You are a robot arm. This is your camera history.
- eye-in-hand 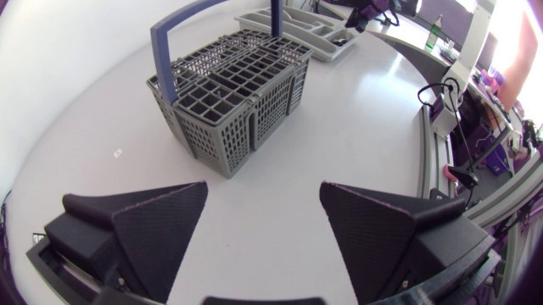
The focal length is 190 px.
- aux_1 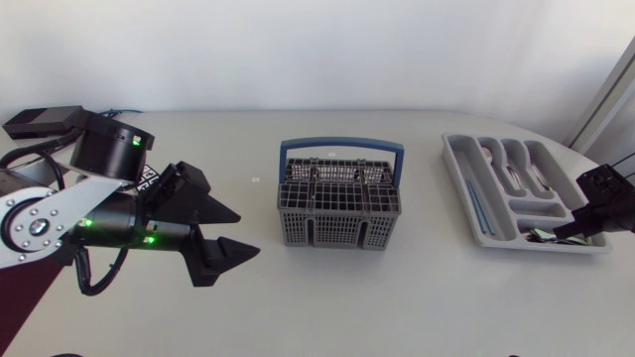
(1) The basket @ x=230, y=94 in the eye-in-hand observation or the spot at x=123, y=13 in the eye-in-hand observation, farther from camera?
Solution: the spot at x=123, y=13 in the eye-in-hand observation
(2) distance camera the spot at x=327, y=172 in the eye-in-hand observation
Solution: 28.3 cm
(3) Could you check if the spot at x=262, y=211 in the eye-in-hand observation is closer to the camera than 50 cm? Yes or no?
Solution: yes
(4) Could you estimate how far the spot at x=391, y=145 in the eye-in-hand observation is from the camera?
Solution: 32.0 cm
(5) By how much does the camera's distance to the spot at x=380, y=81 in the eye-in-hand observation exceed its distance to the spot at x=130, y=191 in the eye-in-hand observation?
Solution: 20.9 cm
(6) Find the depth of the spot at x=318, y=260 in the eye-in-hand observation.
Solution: 20.3 cm
